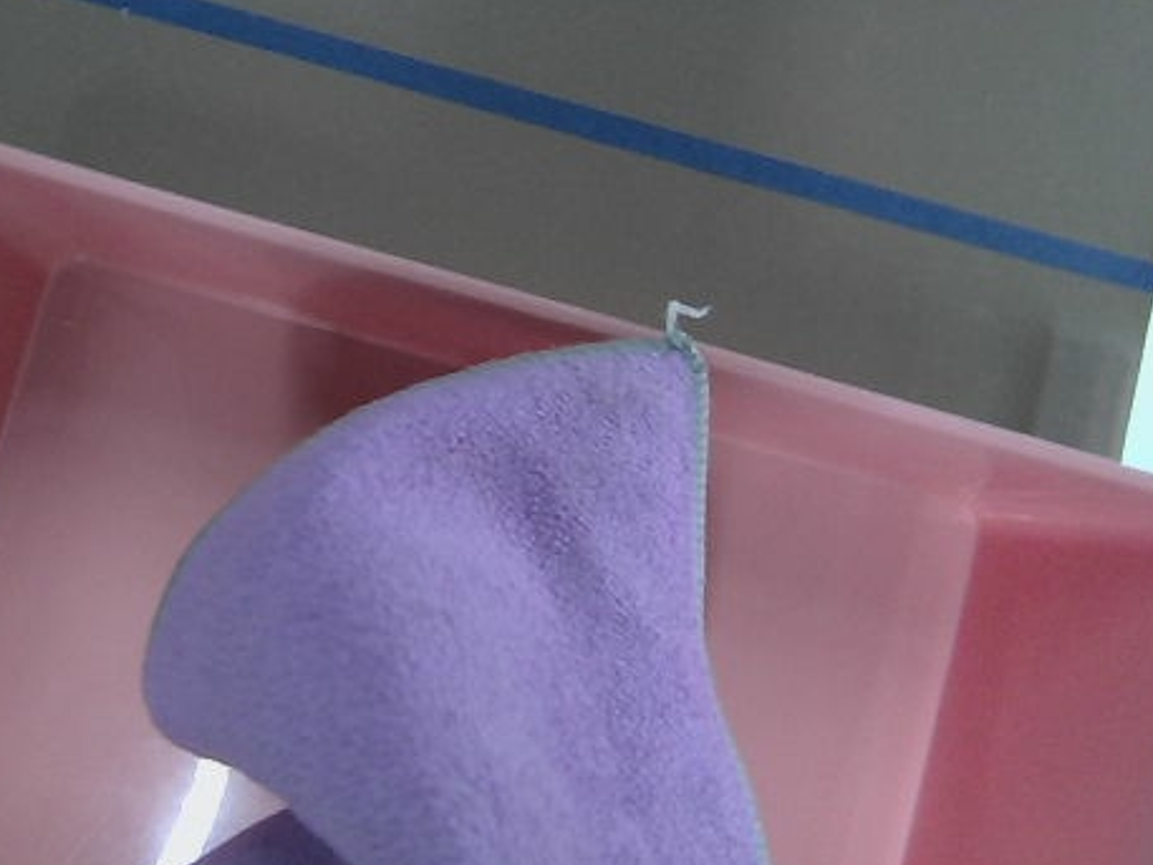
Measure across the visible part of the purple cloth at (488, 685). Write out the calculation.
Actual size ≈ 10.0 cm
Endpoints: (161, 728), (706, 657)
Size in pixels = √((706 − 161)² + (728 − 657)²) = 550 px
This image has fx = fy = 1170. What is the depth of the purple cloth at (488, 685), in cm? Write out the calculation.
Distance = focal length × actual size / size in pixels = 1170 × 10.0 / 550 = 21.3 cm
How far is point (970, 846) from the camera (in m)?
0.343
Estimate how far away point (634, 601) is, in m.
0.213
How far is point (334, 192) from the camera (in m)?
0.359
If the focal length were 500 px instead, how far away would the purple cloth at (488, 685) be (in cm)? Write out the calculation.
Distance = focal length × actual size / size in pixels = 500 × 10.0 / 550 = 9.1 cm
